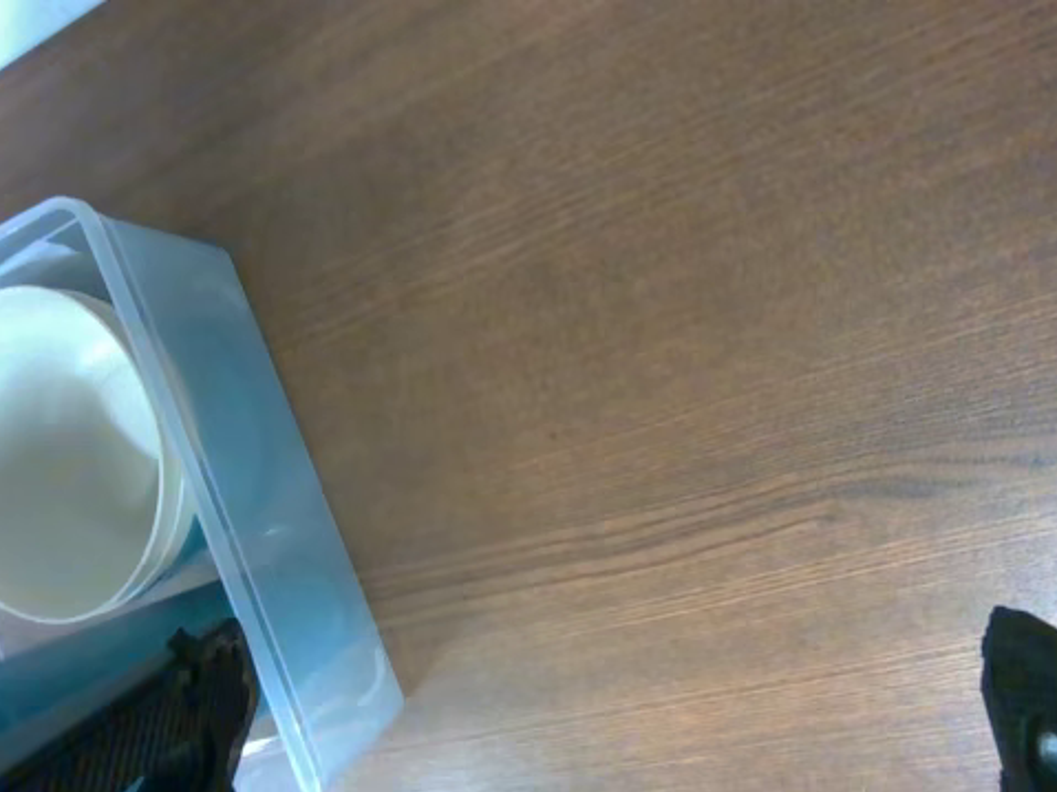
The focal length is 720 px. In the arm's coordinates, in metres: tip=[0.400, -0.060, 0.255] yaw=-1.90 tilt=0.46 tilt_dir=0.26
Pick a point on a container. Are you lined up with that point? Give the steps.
Container: pixel (274, 554)
Going straight down, the gripper lands at: (745, 442)
Gap right in the picture ~ -0.223 m
Gap up in the picture ~ -0.057 m
Picture right, in the arm's axes = (cos(yaw), sin(yaw)) = (cos(-1.90), sin(-1.90)) = (-0.323, -0.946)
Picture up, in the arm's axes = (-sin(yaw), cos(yaw)) = (0.946, -0.323)
Move = gap right * picture right + gap up * picture up = -0.223 * (-0.323, -0.946) + (-0.057) * (0.946, -0.323) = (0.018, 0.229) m
Target = tip + move = (0.400, -0.060) + (0.018, 0.229) = (0.418, 0.169) m
Distance to move = sqrt(0.018**2 + 0.229**2) = 0.230 m
Lined up (within 0.02 m)? 0.230 >= 0.02, so no
